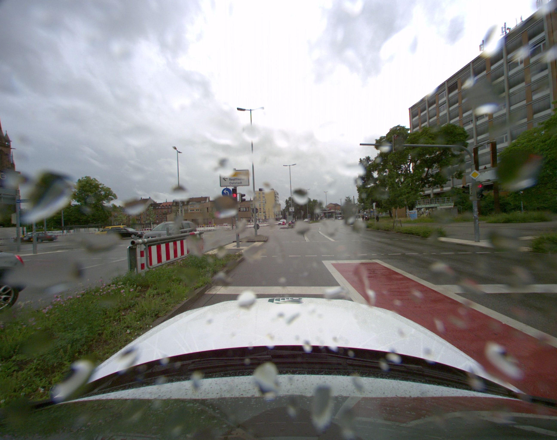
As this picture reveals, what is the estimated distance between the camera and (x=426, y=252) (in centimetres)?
890

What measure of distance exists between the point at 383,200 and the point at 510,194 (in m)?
9.05

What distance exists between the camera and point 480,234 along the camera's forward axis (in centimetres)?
1369

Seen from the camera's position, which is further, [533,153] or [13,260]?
[533,153]

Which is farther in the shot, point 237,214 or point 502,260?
point 237,214

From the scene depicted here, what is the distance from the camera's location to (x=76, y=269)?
4964 mm

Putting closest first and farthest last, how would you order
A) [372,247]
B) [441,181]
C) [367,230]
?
[372,247] < [367,230] < [441,181]

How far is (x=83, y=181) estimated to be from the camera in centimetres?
7291

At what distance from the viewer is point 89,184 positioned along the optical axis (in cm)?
7385

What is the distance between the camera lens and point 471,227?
60.7 feet

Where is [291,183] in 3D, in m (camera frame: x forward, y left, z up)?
(40.83, -1.73, 6.87)

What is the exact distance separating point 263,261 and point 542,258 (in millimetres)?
10400

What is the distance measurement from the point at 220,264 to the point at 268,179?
6930 mm

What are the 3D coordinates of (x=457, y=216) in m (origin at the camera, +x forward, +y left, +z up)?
(28.41, -23.84, 0.28)

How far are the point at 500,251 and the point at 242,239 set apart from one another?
46.3 feet

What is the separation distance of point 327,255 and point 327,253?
0.52m

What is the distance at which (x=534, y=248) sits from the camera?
8.06 meters

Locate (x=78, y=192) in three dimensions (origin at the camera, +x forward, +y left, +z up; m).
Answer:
(75.42, 73.90, 9.46)

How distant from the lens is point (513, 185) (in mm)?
13108

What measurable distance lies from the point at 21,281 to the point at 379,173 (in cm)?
4813

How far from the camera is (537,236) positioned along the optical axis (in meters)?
8.10

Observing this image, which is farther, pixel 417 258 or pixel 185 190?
pixel 185 190

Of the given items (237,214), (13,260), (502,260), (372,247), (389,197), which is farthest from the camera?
(237,214)
